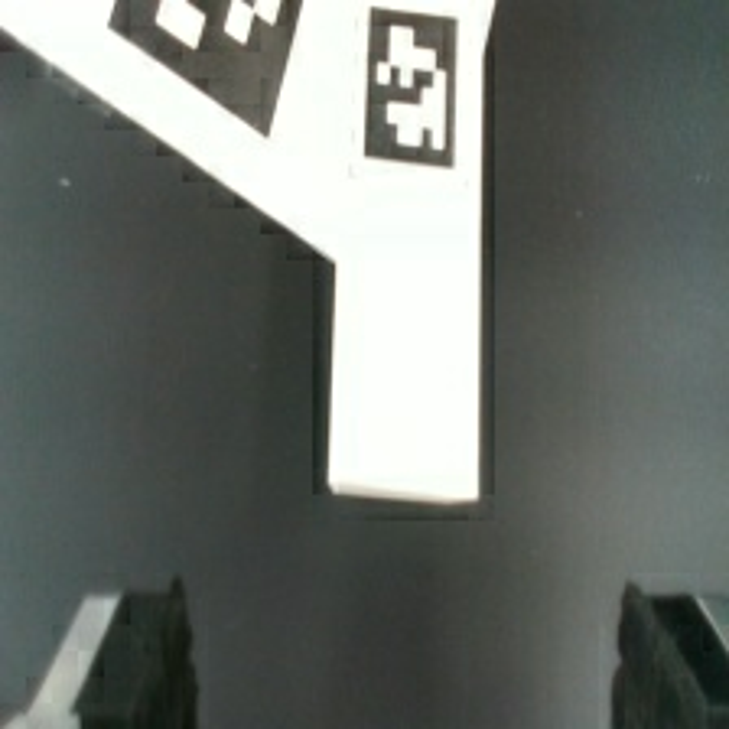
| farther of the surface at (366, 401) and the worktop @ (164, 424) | the worktop @ (164, 424) |
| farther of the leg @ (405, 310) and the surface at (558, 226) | the surface at (558, 226) |
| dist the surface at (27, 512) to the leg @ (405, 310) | 99 mm |
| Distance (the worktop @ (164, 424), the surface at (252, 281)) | 30 mm |
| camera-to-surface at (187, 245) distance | 137 mm |
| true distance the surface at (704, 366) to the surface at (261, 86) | 128 mm |
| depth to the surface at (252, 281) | 137 mm |
